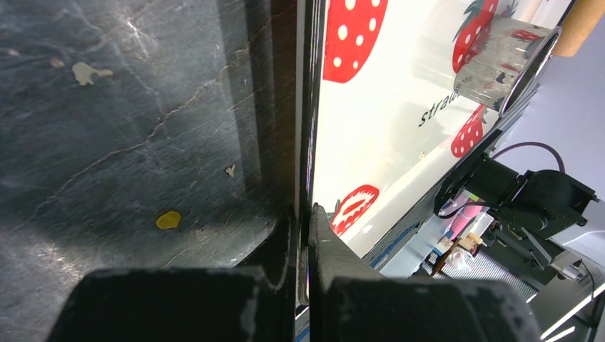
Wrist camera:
the wooden roller located at (570, 39) approach depth from the fingertips = 9 inches.
fingertip-to-wooden roller located at (570, 39) lateral offset = Right 11 inches.
